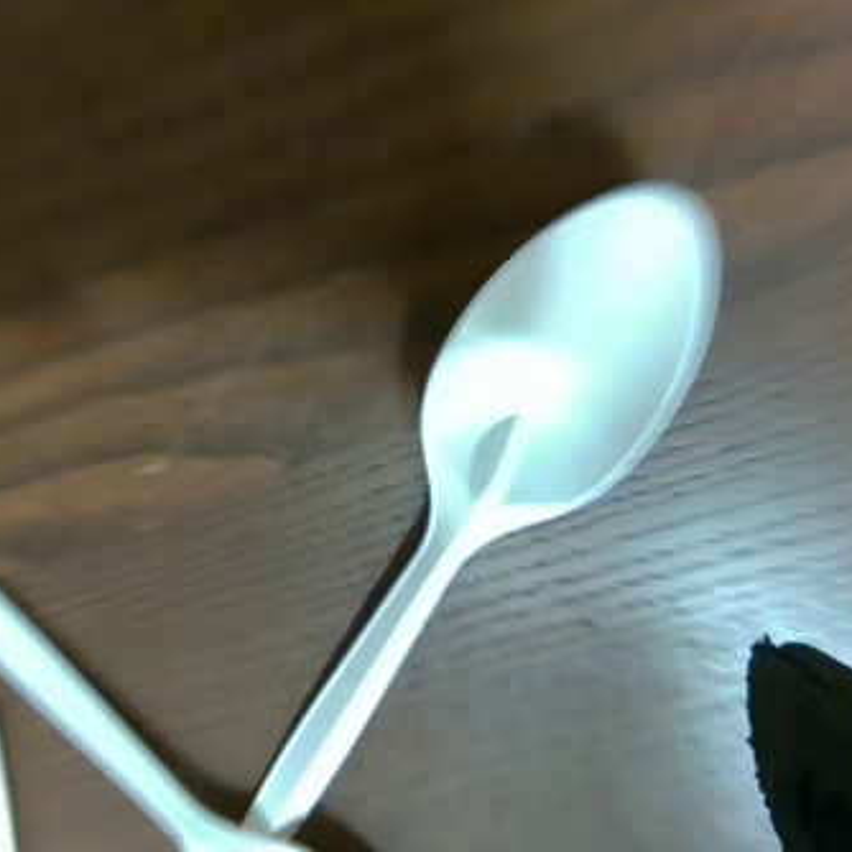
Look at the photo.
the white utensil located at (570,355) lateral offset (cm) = right: 3.6
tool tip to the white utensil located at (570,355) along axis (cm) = 5.4
